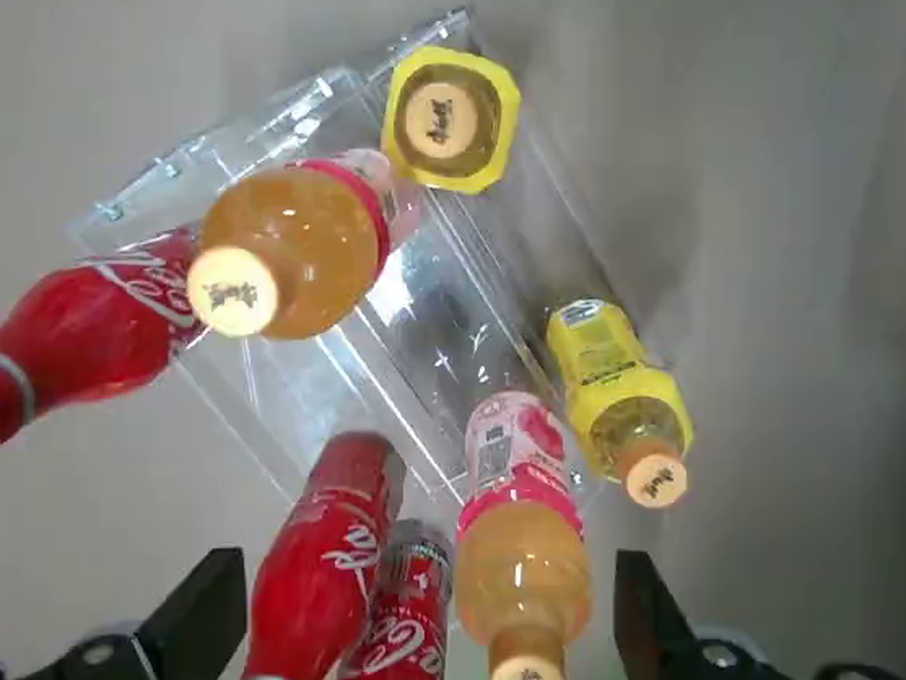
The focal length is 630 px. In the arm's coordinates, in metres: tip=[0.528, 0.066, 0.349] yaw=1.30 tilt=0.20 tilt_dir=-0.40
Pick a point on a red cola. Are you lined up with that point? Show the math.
Red cola: at (332, 549)
Where the gripper would land: (475, 276)
Gap right in the picture ≈ -0.054 m
Gap up in the picture ≈ -0.066 m
Picture right, in the arm's axes = (cos(yaw), sin(yaw)) = (cos(1.30), sin(1.30)) = (0.267, 0.964)
Picture up, in the arm's axes = (-sin(yaw), cos(yaw)) = (-0.964, 0.267)
Move = gap right × picture right + gap up × picture up = -0.054 × (0.267, 0.964) + (-0.066) × (-0.964, 0.267) = (0.049, -0.070) m
Goal = tip + move = (0.528, 0.066) + (0.049, -0.070) = (0.577, -0.004) m
Distance to move = √(0.049² + (-0.070)²) = 0.085 m
Lined up (within 0.02 m)? 0.085 ≥ 0.02, so no
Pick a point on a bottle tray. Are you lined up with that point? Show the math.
Bottle tray: at (433, 313)
Where the gripper would land: (475, 276)
Gap right in the picture ≈ -0.033 m
Gap up in the picture ≈ -0.030 m
Picture right, in the arm's axes = (cos(yaw), sin(yaw)) = (cos(1.30), sin(1.30)) = (0.267, 0.964)
Picture up, in the arm's axes = (-sin(yaw), cos(yaw)) = (-0.964, 0.267)
Move = gap right × picture right + gap up × picture up = -0.033 × (0.267, 0.964) + (-0.030) × (-0.964, 0.267) = (0.020, -0.040) m
Goal = tip + move = (0.528, 0.066) + (0.020, -0.040) = (0.548, 0.026) m
Distance to move = √(0.020² + (-0.040)²) = 0.045 m
Lined up (within 0.02 m)? 0.045 ≥ 0.02, so no
